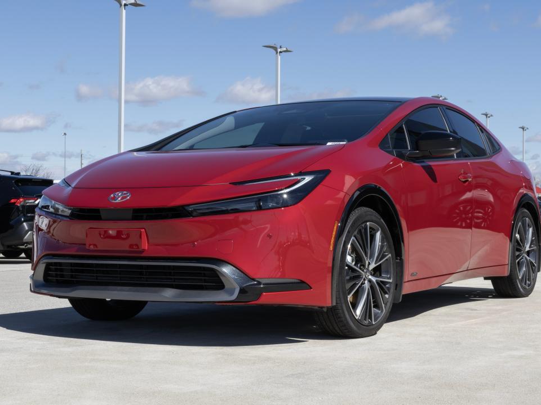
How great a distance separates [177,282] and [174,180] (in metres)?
0.59

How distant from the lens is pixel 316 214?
15.6ft

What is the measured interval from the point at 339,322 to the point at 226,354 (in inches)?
30.2

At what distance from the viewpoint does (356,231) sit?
5142 mm

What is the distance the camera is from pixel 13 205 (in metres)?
13.4

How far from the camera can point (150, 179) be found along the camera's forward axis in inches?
195

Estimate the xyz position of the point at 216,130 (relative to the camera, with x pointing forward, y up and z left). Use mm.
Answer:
(6323, 535, 401)

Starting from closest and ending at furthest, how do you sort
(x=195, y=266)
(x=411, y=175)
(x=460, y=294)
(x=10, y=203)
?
1. (x=195, y=266)
2. (x=411, y=175)
3. (x=460, y=294)
4. (x=10, y=203)

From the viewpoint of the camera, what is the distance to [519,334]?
543 cm

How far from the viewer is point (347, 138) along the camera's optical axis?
5.47 metres

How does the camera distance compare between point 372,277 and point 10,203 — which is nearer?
point 372,277

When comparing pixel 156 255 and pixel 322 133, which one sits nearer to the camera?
pixel 156 255

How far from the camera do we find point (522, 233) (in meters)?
7.59

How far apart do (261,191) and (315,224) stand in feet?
1.22

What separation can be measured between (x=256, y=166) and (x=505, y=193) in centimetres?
305

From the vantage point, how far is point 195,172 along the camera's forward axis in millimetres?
4920

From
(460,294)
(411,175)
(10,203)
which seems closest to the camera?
(411,175)

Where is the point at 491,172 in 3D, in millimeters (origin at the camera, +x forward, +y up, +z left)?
(6901, 241, -1801)

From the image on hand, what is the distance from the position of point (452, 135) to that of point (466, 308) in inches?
67.7

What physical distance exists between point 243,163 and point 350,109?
55.2 inches

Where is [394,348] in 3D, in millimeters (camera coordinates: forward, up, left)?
(4895, -844, -714)

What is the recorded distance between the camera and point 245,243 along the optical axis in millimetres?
4606

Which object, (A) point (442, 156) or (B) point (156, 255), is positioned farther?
(A) point (442, 156)
